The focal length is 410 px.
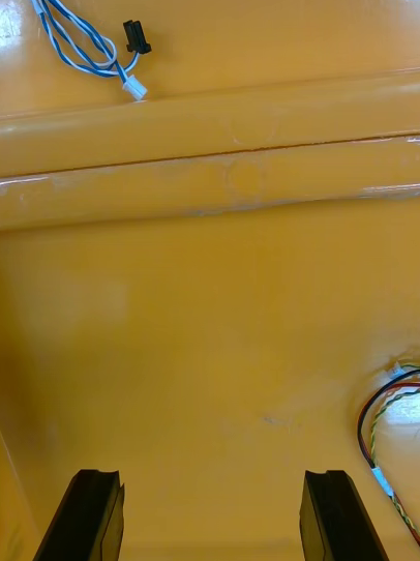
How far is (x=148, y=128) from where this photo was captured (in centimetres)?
16.8

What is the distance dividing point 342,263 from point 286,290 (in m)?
0.029

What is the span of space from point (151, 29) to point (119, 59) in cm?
1.7

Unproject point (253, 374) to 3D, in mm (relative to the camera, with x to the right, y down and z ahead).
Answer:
(23, 49, 212)

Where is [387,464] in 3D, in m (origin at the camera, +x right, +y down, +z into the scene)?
(0.102, 0.105, 0.230)

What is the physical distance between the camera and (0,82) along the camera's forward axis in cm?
16.9

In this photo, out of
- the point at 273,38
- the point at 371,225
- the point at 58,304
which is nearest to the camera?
the point at 273,38

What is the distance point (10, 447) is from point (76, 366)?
7.4cm

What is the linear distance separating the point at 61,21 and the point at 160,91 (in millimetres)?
45

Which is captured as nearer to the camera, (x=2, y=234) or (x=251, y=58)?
(x=251, y=58)

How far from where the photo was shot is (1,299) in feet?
0.670

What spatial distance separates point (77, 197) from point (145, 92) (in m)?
0.053

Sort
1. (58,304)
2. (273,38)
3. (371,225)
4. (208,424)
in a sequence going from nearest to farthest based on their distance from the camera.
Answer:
(273,38), (371,225), (58,304), (208,424)

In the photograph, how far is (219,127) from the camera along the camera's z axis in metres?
0.166

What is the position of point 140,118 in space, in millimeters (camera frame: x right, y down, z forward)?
(-28, -66, 166)

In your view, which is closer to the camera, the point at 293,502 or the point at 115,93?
the point at 115,93

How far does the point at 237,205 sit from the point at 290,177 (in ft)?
0.083

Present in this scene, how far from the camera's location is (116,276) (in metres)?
0.197

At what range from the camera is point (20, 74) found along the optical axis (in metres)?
0.167

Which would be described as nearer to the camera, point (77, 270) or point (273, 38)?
point (273, 38)

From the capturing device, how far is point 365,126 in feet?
0.535

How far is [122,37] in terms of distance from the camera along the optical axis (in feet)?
0.526

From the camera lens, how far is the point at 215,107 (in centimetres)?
16.4
